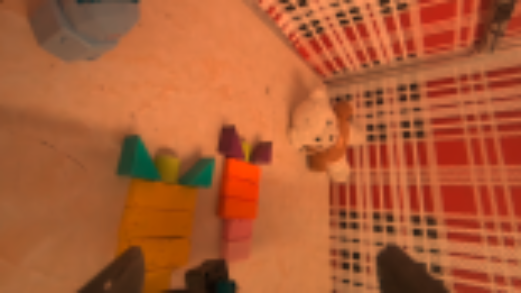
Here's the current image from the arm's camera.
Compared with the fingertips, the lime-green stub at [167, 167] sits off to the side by 12 centimetres to the left.
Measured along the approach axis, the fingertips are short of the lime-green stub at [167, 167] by 20 centimetres.
